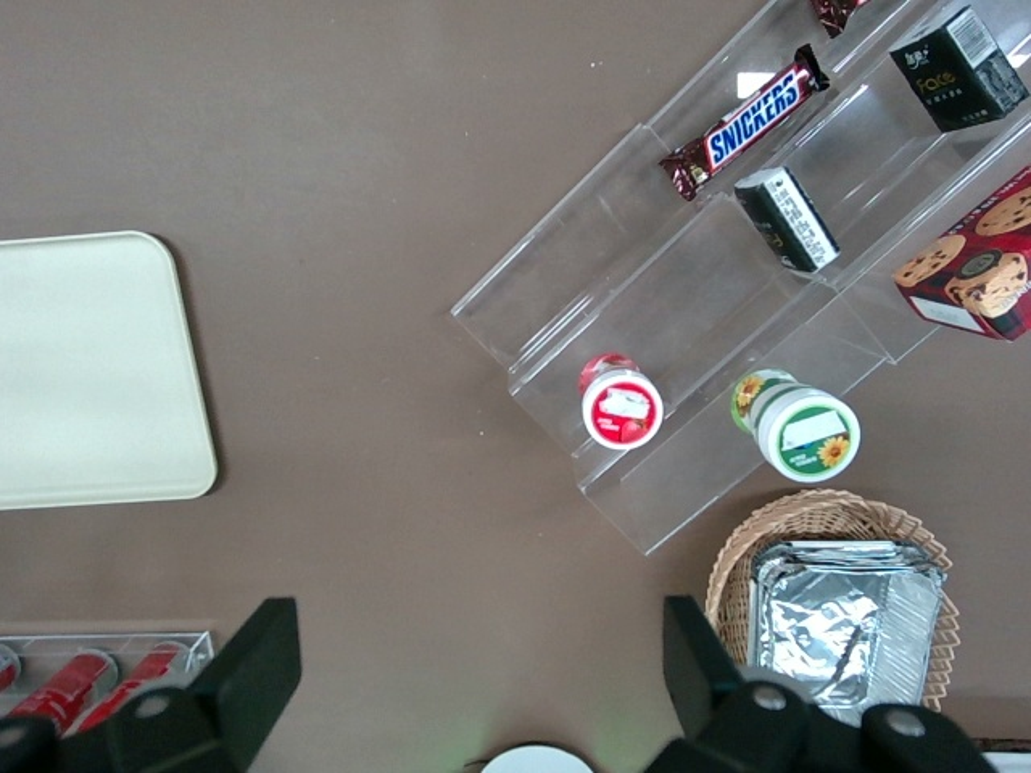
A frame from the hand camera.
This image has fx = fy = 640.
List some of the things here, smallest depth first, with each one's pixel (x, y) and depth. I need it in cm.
- green white round container: [806, 434], 35.4 cm
- red white round container: [622, 409], 38.5 cm
- black box: [777, 205], 42.0 cm
- chocolate bar: [690, 166], 49.2 cm
- clear plastic bin: [830, 338], 49.6 cm
- clear plastic bin: [625, 208], 56.2 cm
- clear acrylic shelf: [691, 292], 57.9 cm
- clear plastic bin: [706, 292], 57.9 cm
- wicker basket: [820, 514], 62.4 cm

